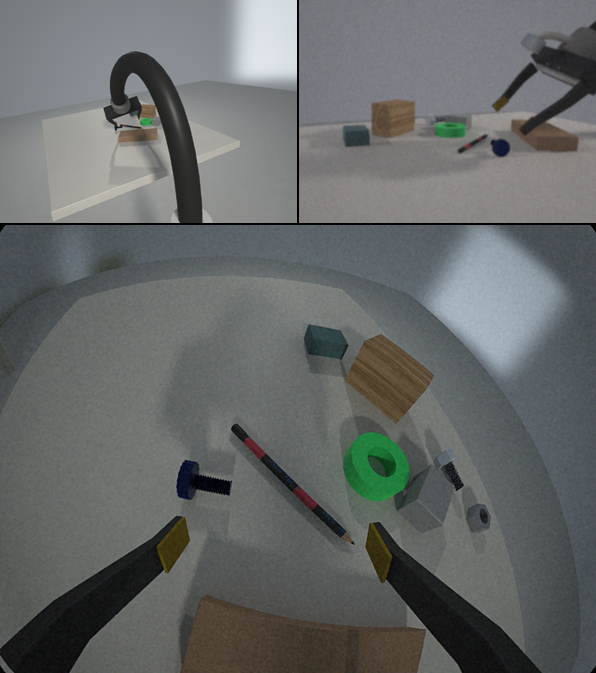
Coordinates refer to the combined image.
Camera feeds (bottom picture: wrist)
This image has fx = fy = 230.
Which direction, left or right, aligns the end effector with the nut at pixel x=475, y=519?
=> right
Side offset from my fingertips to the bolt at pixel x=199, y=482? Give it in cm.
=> left 5.8
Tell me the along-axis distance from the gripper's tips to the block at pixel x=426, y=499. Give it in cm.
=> 5.6
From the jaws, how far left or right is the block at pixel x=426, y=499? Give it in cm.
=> right 12.6
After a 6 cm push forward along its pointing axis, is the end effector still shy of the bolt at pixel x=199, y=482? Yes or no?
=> No
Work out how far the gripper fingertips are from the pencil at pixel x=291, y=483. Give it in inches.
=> 2.7
